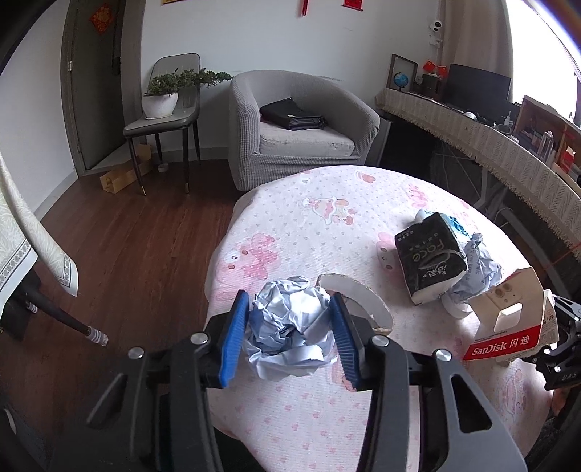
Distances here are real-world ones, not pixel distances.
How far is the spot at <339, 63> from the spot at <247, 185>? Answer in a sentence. Measured in 3D, the distance from the spot at <339, 63> to the spot at <247, 185> is 111.1 cm.
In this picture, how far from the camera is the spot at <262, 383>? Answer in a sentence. In camera coordinates, the spot at <262, 383> has a depth of 11.0 cm.
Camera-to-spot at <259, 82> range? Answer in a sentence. In camera coordinates, the spot at <259, 82> has a depth of 106.4 cm.
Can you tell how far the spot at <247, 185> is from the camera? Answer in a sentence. The range from the camera to the spot at <247, 185> is 101.3 cm.
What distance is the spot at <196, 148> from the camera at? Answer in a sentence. Along the camera's viewing axis, the spot at <196, 148> is 136.2 cm out.
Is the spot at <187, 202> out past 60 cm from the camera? Yes
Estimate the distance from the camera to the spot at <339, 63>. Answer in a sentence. The spot at <339, 63> lies at roughly 114.9 cm from the camera.
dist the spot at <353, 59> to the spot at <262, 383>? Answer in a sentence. The distance of the spot at <353, 59> from the spot at <262, 383> is about 175.4 cm.
